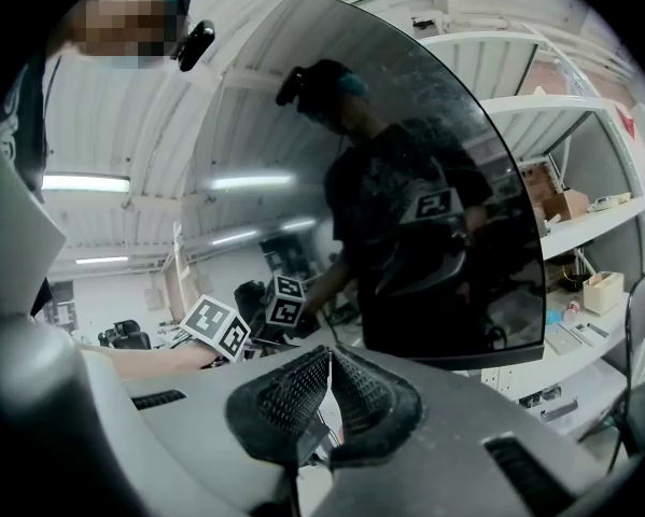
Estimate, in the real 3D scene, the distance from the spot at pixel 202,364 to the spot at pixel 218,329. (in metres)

0.092 metres

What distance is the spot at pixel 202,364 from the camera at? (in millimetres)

201 millimetres

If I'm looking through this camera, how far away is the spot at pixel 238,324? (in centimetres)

22.5 centimetres

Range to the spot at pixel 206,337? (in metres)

0.178 metres

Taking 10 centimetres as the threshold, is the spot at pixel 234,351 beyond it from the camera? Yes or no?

yes

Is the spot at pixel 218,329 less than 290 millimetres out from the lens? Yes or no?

yes

